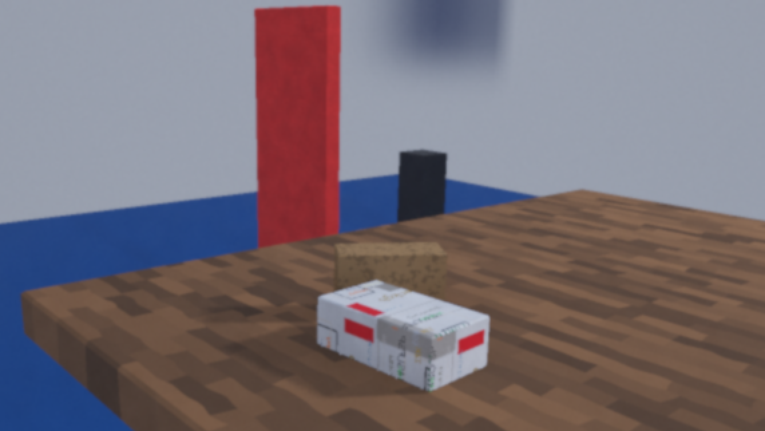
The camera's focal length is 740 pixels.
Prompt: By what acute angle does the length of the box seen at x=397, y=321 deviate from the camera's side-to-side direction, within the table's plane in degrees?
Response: 44

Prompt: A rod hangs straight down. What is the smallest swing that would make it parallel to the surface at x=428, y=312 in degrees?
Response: 90

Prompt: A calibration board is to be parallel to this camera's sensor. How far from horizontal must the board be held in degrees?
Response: 78

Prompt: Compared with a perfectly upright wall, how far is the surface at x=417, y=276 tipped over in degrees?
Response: 0

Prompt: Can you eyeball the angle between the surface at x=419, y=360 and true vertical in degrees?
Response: 0

